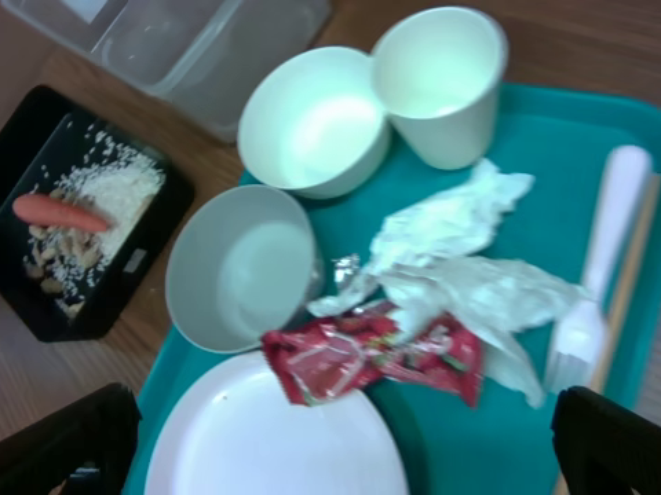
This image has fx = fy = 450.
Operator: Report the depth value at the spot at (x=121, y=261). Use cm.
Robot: 37.4
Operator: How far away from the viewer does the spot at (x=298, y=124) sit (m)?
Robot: 0.378
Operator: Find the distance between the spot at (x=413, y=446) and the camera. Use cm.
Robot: 27.2
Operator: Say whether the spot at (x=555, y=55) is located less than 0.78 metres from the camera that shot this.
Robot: yep
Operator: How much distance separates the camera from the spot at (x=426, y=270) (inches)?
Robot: 9.4
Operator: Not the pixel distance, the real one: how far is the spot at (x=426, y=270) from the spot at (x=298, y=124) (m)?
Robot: 0.197
